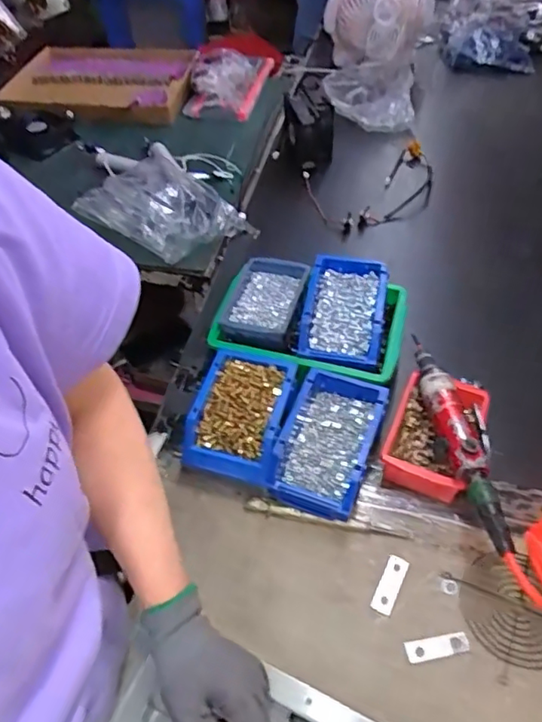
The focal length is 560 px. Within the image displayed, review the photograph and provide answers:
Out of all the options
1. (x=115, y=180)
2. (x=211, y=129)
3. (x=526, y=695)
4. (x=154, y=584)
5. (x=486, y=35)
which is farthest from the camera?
(x=486, y=35)

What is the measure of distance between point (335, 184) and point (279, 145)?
14.3 cm

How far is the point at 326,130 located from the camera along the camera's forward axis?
1.07 meters

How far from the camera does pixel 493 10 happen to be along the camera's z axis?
4.629 ft

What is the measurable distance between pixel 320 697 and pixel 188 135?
43.04 inches

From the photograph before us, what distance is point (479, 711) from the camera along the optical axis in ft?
1.74

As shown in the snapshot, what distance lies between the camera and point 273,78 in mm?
1320

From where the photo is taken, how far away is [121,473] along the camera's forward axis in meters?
0.46

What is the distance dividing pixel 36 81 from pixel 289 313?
41.53 inches

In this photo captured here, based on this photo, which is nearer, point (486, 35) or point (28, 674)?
point (28, 674)

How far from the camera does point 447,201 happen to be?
1028 mm

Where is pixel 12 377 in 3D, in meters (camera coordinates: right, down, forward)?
(-0.132, 0.008, 0.284)

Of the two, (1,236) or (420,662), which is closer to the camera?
(1,236)

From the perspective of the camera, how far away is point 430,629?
57.2cm

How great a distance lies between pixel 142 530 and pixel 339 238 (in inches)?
27.59

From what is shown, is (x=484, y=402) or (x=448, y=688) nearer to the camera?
(x=448, y=688)

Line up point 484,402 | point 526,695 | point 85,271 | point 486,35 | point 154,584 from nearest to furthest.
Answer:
point 85,271 < point 154,584 < point 526,695 < point 484,402 < point 486,35

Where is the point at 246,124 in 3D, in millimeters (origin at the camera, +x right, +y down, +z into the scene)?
(-54, -526, 1233)

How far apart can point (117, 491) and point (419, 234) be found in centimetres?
74.1

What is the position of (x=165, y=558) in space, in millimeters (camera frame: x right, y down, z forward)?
(-86, 159, 455)

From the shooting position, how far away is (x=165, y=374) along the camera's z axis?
123.6cm

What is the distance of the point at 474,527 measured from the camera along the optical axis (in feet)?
2.10

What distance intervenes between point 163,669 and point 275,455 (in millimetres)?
252
